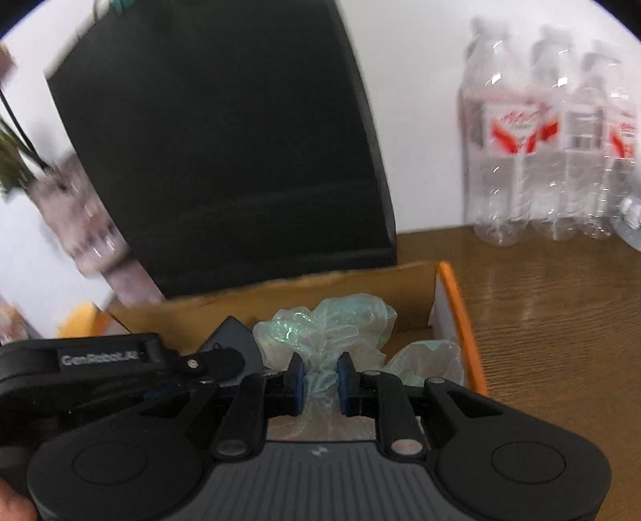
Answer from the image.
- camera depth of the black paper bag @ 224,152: 7 inches.
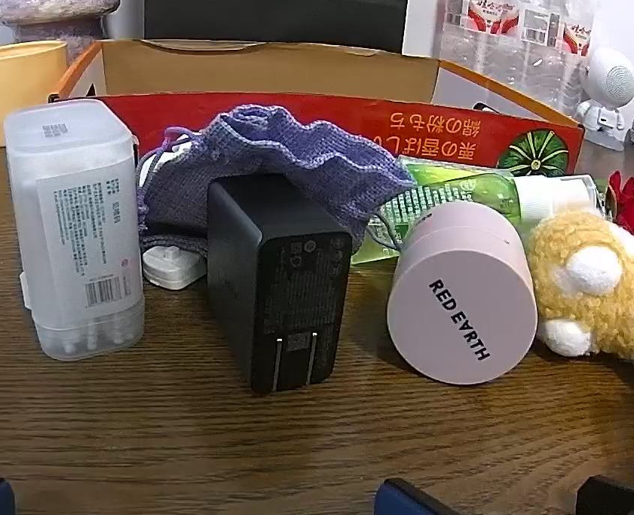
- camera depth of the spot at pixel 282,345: 7 inches.
